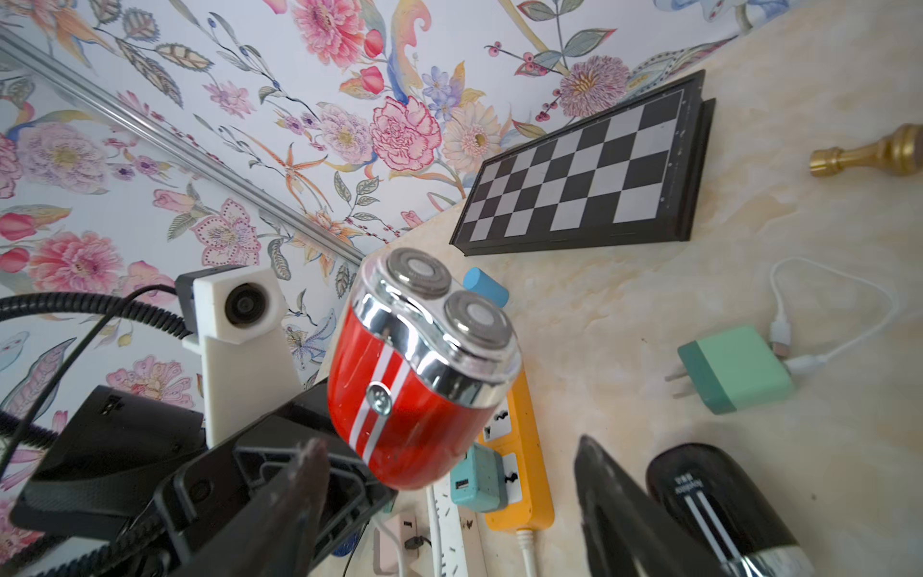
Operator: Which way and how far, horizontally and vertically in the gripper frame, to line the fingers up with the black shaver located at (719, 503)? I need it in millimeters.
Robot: Right by 149 millimeters, down by 98 millimeters.
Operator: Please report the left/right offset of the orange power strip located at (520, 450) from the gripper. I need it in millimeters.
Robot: Right by 59 millimeters.
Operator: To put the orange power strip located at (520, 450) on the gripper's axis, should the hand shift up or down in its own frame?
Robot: Down.
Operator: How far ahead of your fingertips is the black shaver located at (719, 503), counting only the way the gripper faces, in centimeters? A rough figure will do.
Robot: 5 centimeters.
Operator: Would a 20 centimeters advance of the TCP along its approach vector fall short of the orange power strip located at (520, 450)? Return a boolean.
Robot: False
